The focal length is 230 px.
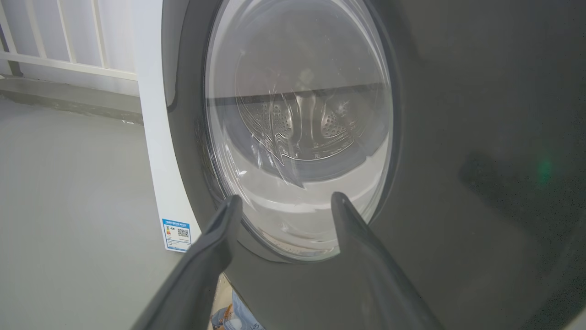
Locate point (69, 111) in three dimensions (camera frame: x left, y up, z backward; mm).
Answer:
(1204, 263, -1172)

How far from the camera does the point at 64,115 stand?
1.125 meters

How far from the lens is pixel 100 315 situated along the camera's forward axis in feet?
1.443

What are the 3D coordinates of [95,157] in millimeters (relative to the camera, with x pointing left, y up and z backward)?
(793, 10, -888)

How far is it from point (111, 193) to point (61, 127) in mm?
634

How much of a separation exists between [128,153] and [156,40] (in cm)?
79.5

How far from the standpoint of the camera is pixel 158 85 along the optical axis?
1.234ft

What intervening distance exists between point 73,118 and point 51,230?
0.841 m

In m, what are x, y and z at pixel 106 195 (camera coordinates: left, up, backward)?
(0.611, -0.117, -0.727)

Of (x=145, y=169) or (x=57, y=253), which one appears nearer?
(x=57, y=253)

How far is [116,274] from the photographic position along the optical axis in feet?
1.696

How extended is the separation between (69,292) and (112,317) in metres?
0.122

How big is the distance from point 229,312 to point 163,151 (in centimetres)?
33.7

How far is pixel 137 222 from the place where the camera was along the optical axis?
65.6 cm

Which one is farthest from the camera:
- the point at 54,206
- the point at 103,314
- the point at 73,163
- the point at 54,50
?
the point at 54,50

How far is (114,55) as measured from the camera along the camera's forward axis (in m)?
1.101

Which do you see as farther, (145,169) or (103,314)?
(145,169)

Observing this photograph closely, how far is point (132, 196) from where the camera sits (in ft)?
2.426

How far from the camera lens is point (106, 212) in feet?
2.183

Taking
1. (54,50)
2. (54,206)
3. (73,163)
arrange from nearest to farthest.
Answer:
(54,206)
(73,163)
(54,50)

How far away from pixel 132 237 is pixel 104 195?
22.9 cm

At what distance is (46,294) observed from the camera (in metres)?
0.448
